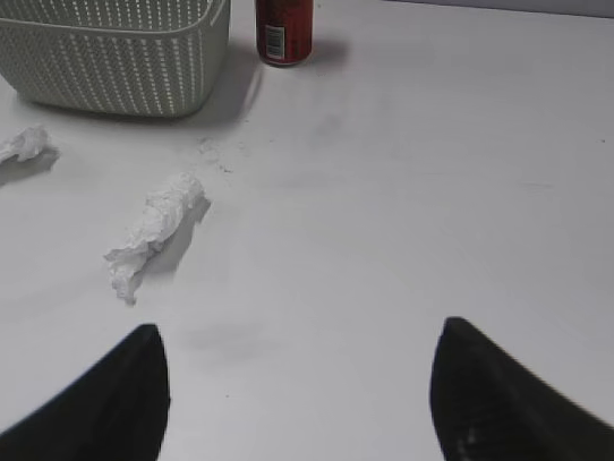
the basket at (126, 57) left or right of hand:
Left
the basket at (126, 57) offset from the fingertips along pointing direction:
35.8 centimeters
